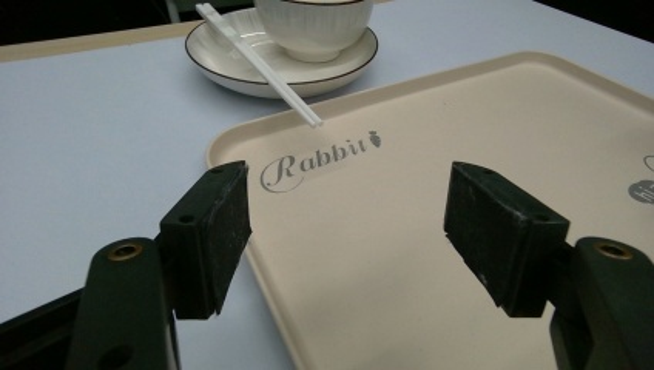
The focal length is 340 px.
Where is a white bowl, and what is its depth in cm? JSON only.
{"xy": [313, 26], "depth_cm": 28.5}
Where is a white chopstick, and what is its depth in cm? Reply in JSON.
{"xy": [221, 25], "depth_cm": 32.0}
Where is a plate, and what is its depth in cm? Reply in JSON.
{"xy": [219, 60], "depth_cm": 32.8}
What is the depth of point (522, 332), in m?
0.163
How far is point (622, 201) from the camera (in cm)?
22.9
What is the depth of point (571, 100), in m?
0.321
